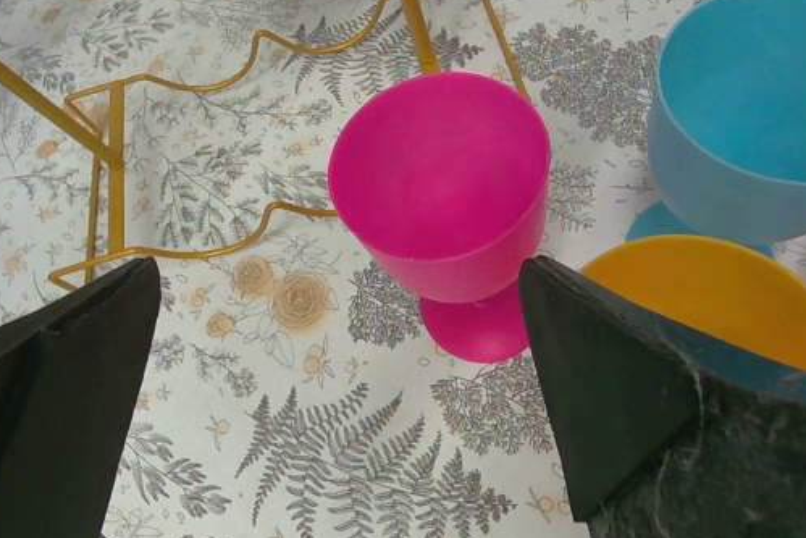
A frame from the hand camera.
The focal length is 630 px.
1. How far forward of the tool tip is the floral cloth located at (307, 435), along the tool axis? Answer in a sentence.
For the fingertips to be even with the floral cloth located at (307, 435), the arm must advance 47 mm.
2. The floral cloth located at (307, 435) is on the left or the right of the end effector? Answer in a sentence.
The floral cloth located at (307, 435) lies to the gripper's left.
